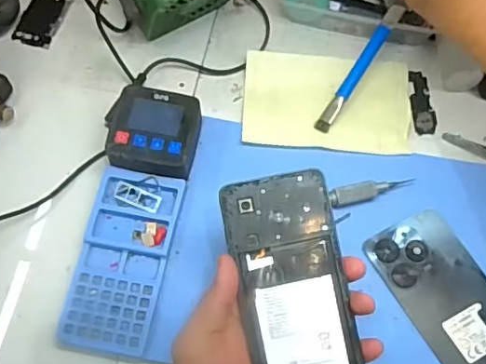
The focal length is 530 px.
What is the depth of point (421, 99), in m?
0.497
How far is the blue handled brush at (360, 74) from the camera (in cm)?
48.0
